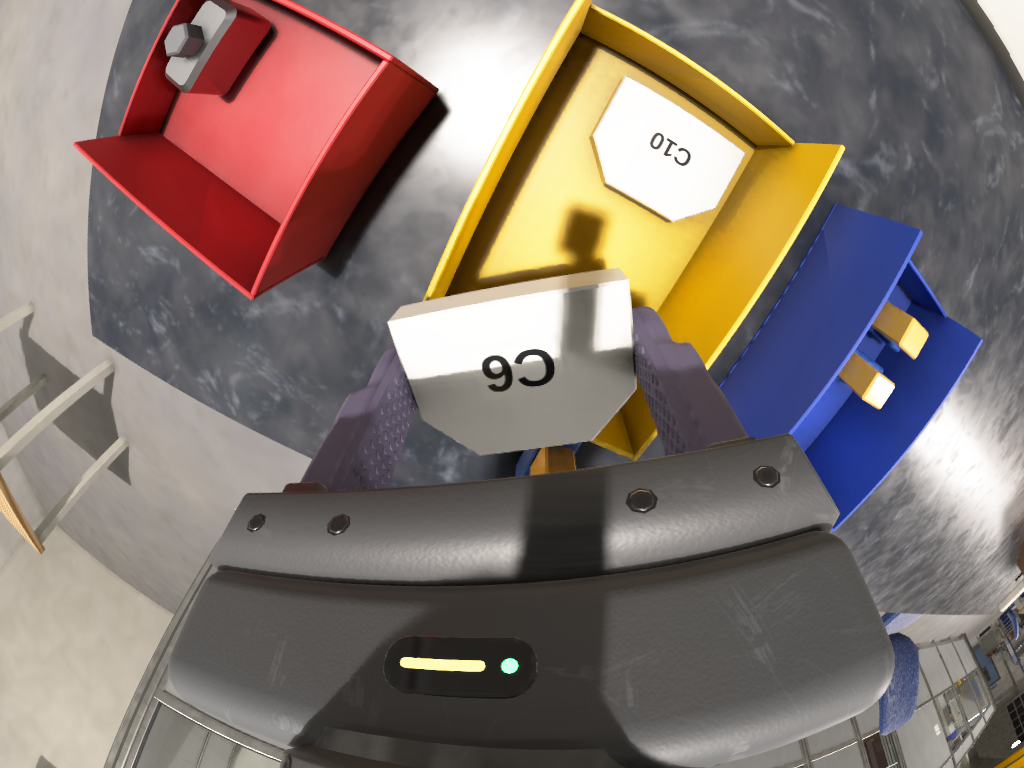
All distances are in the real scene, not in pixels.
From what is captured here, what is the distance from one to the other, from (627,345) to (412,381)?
75 mm

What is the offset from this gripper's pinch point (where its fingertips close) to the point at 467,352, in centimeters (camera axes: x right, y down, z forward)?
(-1.8, 0.2, -1.5)

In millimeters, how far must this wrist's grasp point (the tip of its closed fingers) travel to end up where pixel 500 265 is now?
108

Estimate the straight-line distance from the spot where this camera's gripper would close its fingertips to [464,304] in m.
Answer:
0.03

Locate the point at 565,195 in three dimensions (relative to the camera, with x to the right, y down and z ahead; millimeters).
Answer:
(31, -108, 219)

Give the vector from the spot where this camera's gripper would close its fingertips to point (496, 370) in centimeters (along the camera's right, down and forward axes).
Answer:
(-0.8, 0.8, -1.3)

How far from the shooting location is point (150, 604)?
279.1 cm

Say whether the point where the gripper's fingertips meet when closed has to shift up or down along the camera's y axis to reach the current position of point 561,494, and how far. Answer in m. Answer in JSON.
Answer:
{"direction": "down", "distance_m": 0.030}

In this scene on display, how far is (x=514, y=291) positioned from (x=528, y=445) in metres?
0.06

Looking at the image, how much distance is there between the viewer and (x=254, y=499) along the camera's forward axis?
74 mm

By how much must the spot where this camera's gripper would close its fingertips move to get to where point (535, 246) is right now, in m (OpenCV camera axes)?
(0.011, -0.068, 0.083)

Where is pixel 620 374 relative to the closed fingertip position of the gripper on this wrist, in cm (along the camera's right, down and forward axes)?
(3.5, 1.0, -1.3)

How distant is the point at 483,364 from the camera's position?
139 millimetres

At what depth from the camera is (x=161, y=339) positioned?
28.2 centimetres

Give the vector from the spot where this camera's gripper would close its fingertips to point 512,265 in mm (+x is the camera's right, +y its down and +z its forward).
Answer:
(-2, -58, 90)

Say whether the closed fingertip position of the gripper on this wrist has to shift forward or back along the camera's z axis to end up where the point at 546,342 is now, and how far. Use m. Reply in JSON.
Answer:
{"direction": "back", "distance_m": 0.019}

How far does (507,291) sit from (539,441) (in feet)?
0.19

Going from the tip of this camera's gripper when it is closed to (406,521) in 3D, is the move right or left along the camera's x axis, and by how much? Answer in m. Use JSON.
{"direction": "left", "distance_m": 0.020}

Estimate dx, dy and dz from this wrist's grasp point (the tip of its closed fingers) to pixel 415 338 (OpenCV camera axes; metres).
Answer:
(-0.035, -0.002, -0.017)

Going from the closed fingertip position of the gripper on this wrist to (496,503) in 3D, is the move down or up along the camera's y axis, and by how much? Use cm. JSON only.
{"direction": "down", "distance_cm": 3.2}
